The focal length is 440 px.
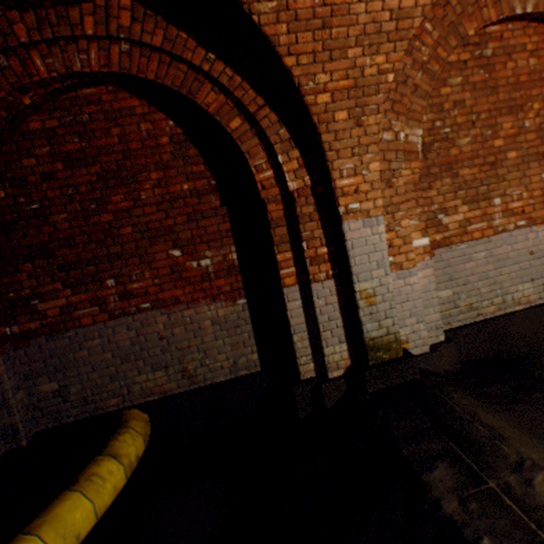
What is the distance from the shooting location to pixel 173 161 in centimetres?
508

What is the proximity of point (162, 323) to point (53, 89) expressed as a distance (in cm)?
275

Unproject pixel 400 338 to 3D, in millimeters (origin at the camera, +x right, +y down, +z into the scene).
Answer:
(1484, 743, 5043)

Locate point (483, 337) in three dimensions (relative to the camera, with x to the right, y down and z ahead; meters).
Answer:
(2.74, 0.82, 5.60)

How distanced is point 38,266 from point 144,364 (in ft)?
5.29

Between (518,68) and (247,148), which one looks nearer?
(247,148)

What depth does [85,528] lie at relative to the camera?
153 inches

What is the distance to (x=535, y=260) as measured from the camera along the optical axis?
563 cm

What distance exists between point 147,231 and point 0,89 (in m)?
1.92

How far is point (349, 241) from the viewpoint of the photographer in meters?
4.53

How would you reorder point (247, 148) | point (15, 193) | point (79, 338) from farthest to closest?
point (79, 338), point (15, 193), point (247, 148)

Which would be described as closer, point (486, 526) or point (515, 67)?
point (486, 526)

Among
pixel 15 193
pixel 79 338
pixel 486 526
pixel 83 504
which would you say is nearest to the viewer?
pixel 486 526

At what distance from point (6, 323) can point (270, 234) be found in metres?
3.05

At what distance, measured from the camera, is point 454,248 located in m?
5.44

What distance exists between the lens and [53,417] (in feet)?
17.7

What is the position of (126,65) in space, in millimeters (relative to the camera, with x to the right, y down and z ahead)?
(-1412, -2032, 4302)

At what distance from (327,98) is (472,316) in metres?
3.42

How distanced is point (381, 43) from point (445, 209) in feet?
7.55

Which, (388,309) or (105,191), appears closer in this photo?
(388,309)

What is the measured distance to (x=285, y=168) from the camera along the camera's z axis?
454 cm

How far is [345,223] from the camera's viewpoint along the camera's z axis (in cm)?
448

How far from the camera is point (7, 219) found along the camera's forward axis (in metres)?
4.95
